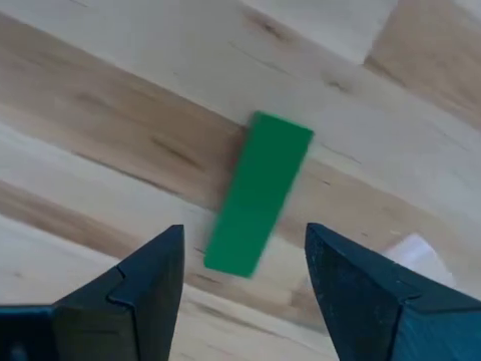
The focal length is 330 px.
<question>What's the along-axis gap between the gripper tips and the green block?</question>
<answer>4.1 centimeters.</answer>
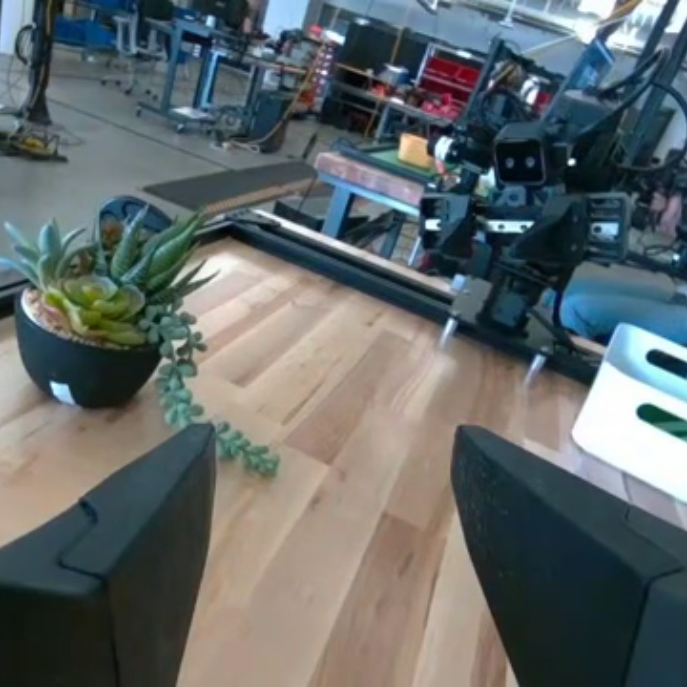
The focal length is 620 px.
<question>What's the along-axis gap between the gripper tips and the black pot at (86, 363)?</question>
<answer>25.3 centimeters.</answer>
